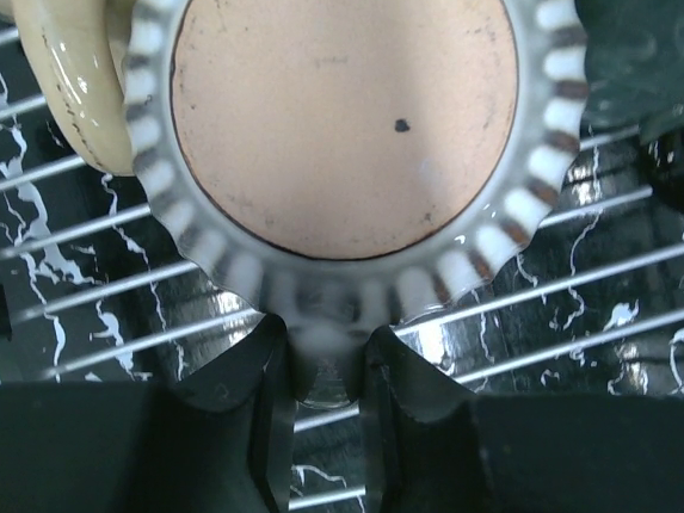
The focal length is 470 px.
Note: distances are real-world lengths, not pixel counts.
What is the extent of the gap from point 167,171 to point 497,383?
186 mm

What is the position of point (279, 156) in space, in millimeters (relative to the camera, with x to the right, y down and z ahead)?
(-10, -17, 78)

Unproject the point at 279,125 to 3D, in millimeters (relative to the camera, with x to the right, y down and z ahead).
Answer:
(-10, -22, 76)

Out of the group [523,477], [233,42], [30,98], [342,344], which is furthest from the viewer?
[30,98]

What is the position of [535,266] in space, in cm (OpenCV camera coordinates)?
(8.8, 0.5, 21.2)

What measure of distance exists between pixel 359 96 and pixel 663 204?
0.639ft

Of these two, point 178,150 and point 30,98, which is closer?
point 178,150

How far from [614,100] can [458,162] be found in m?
0.091

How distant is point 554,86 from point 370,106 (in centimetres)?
3.1

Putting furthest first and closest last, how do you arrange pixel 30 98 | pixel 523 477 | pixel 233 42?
1. pixel 30 98
2. pixel 233 42
3. pixel 523 477

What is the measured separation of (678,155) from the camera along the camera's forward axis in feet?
0.651

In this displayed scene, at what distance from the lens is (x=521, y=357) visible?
217mm

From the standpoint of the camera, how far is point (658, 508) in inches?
1.17

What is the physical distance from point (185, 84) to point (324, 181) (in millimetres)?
28

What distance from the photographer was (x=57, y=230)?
21.0cm

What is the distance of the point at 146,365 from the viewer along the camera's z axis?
218 millimetres

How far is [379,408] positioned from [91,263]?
184mm

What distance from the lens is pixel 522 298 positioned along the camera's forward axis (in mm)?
214

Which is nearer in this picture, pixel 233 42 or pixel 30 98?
pixel 233 42

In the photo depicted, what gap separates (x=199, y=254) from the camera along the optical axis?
8.9 centimetres

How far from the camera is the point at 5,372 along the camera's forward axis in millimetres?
150

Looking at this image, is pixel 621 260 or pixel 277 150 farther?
pixel 621 260

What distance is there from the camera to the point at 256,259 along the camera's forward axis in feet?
0.282
